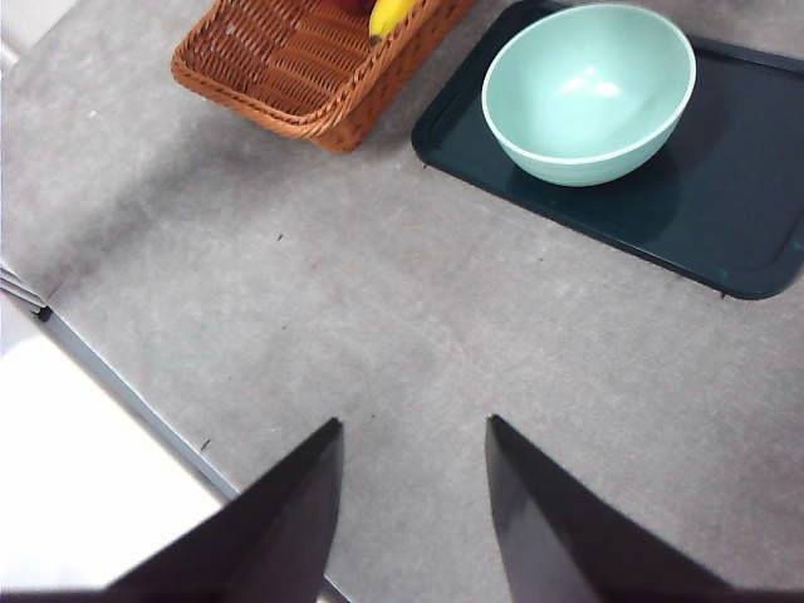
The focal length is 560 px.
Query: lateral/vertical alignment correction for the teal bowl @ column 587, row 91
Answer in a sentence.
Result: The horizontal and vertical correction to target the teal bowl @ column 587, row 91 is 0.119m to the right and 0.065m up.
Query: Approach-axis distance from fingertips to the black tray @ column 712, row 210, please. Answer in a sentence.
Result: Ignoring sideways offset, the black tray @ column 712, row 210 is ahead of the fingertips along the tool axis by 0.226m.
Query: left or right for the black tray @ column 712, row 210
Answer in a sentence.
Result: Relative to the gripper, the black tray @ column 712, row 210 is on the right.
Query: how much further forward from the gripper tips to the teal bowl @ column 587, row 91
Answer in a sentence.
Result: The fingertips would draw level with the teal bowl @ column 587, row 91 after a forward move of 0.309m.
